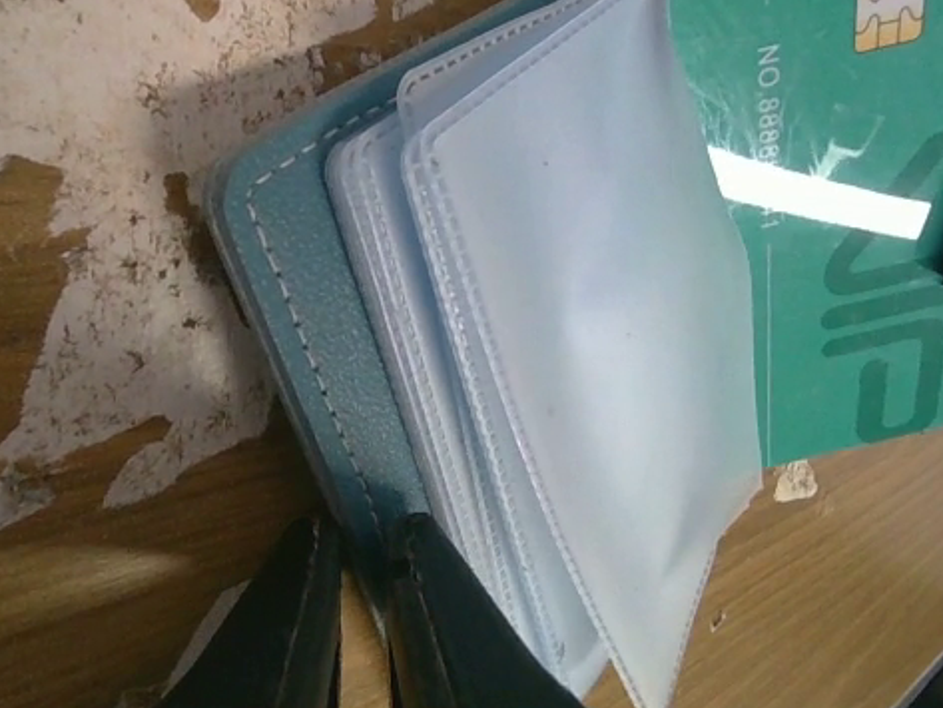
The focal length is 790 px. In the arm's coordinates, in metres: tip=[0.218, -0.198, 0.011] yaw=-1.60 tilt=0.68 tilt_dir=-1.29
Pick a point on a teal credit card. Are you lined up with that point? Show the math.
Teal credit card: pixel (840, 54)
Where the gripper would land if lowered vertically: (362, 564)
Gap right in the picture: about 0.067 m
Gap up in the picture: about 0.060 m
Picture right, in the arm's axes = (cos(yaw), sin(yaw)) = (cos(-1.60), sin(-1.60)) = (-0.029, -1.000)
Picture up, in the arm's axes = (-sin(yaw), cos(yaw)) = (1.000, -0.029)
Move = gap right * picture right + gap up * picture up = 0.067 * (-0.029, -1.000) + 0.060 * (1.000, -0.029) = (0.058, -0.069) m
New position = tip + move = (0.218, -0.198) + (0.058, -0.069) = (0.276, -0.267) m
Length of the move = sqrt(0.058^2 + (-0.069)^2) = 0.090 m
Lined up (within 0.02 m)? 0.090 >= 0.02, so no
